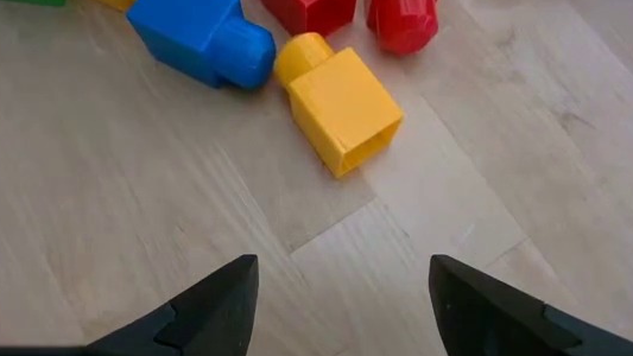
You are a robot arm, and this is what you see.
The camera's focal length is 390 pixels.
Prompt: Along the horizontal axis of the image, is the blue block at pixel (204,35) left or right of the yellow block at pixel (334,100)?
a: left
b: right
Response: a

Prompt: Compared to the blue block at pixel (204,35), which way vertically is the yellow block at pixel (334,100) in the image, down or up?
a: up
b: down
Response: b

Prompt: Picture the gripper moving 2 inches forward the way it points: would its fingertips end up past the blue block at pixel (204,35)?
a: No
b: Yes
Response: a

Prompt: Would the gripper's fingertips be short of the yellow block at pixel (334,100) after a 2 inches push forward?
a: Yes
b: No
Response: a

